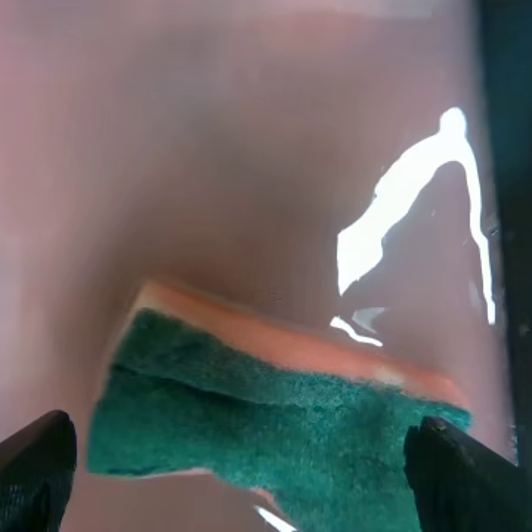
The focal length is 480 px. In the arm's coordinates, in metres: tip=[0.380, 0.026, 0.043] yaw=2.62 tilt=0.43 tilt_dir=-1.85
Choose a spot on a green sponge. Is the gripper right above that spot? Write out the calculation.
Green sponge: at (280, 421)
Spot straight below the gripper: (251, 397)
Gap right in the picture ≈ 0.007 m
Gap up in the picture ≈ -0.006 m
Picture right, in the arm's axes = (cos(yaw), sin(yaw)) = (cos(2.62), sin(2.62)) = (-0.867, 0.498)
Picture up, in the arm's axes = (-sin(yaw), cos(yaw)) = (-0.498, -0.867)
Move = gap right * picture right + gap up * picture up = 0.007 * (-0.867, 0.498) + (-0.006) * (-0.498, -0.867) = (-0.003, 0.009) m
Target = tip + move = (0.380, 0.026) + (-0.003, 0.009) = (0.377, 0.035) m
Distance to move = sqrt((-0.003)^2 + 0.009^2) = 0.009 m
Lined up (within 0.02 m)? 0.009 < 0.02, so yes
